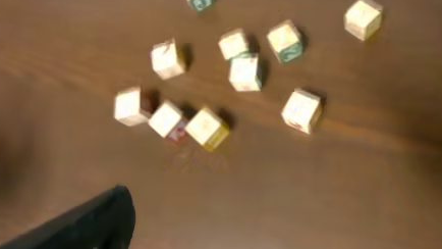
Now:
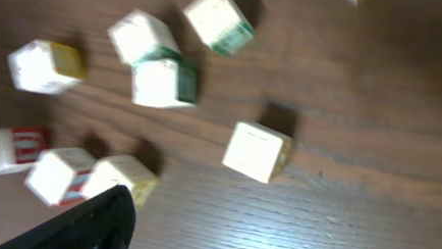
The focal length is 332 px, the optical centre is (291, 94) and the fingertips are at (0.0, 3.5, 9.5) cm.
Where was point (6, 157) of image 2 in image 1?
[135, 107]
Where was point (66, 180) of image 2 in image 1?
[174, 122]
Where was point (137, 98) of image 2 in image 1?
[231, 77]
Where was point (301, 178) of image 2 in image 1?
[326, 134]
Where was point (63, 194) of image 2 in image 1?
[169, 132]
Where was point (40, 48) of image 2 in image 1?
[171, 47]
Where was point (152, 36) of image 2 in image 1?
[244, 44]
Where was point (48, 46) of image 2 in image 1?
[175, 45]
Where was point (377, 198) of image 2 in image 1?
[375, 146]
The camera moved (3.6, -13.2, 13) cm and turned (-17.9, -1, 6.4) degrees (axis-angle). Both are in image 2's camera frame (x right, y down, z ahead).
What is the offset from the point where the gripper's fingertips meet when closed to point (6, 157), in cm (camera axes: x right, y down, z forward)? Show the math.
In image 1: (135, 107)
Lens distortion: small
Corrected for the turn = (135, 107) rotated by (17.9, 1, -6.4) degrees = (134, 19)
Disparity in y = 19 − 157 = -138 px
Pixels from centre = 19 − 94 = -75 px
Depth = (focal length × move down − pixels from centre × move ahead) / disparity = (332 × (-13.2) − (-75) × 13) / (-138) = (-4382.4 − (-975)) / (-138) = -3407.4 / (-138) = 24.7 cm
Right of the camera ≈ -21.5 cm
Down from the camera ≈ 4.7 cm
Offset = (right, down, depth) − fingertips = (-21.5, 4.7, 24.7) − (0.0, 3.5, 9.5) = (-21.5, 1.2, 15.2) cm
If I closed now, would that point be between the fingertips? no
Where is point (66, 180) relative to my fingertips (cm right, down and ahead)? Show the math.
In image 1: (174, 122)
Lens distortion: small
Corrected for the turn = (174, 122) rotated by (17.9, 1, -6.4) degrees = (177, 30)
Disparity in y = 30 − 180 = -150 px
Pixels from centre = 30 − 94 = -64 px
Depth = (focal length × move down − pixels from centre × move ahead) / disparity = (332 × (-13.2) − (-64) × 13) / (-150) = (-4382.4 − (-832)) / (-150) = -3550.4 / (-150) = 23.7 cm
Right of the camera ≈ -16.3 cm
Down from the camera ≈ 6.2 cm
Offset = (right, down, depth) − fingertips = (-16.3, 6.2, 23.7) − (0.0, 3.5, 9.5) = (-16.3, 2.7, 14.2) cm
If I closed now, would that point be between the fingertips? no
